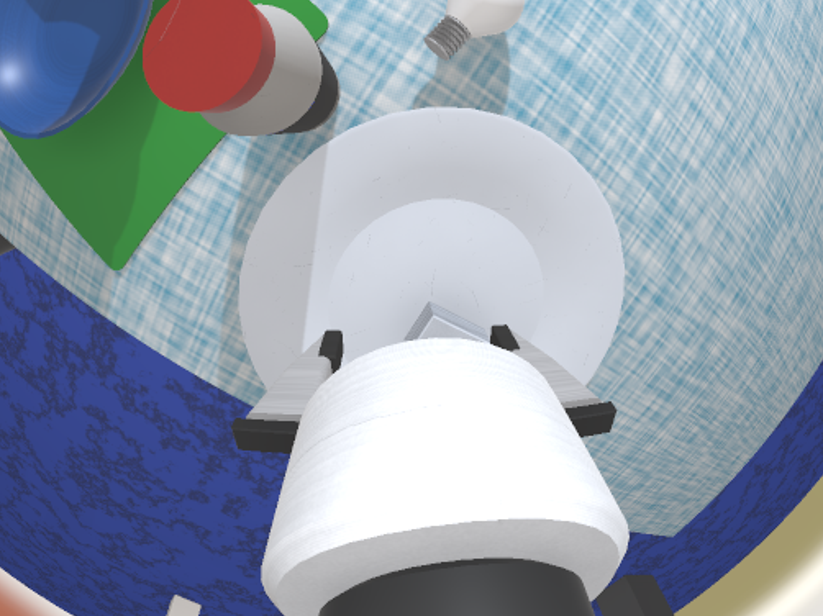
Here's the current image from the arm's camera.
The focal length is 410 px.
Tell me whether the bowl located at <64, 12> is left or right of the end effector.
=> Left
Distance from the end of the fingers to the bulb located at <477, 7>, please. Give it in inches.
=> 6.1 inches
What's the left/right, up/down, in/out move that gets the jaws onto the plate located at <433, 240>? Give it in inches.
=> 0.5 inches to the right, 1.2 inches up and 2.3 inches forward
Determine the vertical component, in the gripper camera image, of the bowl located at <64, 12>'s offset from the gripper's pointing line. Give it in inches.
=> 7.3 inches up
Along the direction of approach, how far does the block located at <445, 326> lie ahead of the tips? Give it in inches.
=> 1.6 inches
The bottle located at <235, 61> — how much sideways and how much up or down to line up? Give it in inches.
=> 1.8 inches to the left and 4.2 inches up
